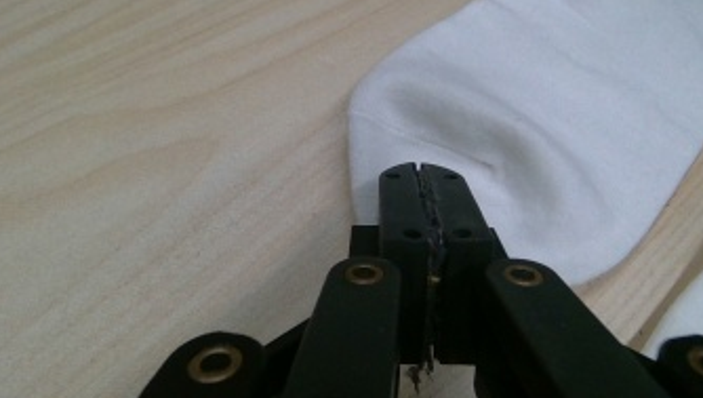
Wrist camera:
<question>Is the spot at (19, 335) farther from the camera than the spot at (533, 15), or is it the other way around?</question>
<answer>the spot at (533, 15)</answer>
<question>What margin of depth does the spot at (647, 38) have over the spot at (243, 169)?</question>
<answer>2.8 cm</answer>
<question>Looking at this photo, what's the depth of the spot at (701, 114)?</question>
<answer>13.5 cm</answer>
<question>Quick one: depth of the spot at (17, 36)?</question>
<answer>13.1 cm</answer>
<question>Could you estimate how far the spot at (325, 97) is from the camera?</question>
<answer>12.9 cm</answer>
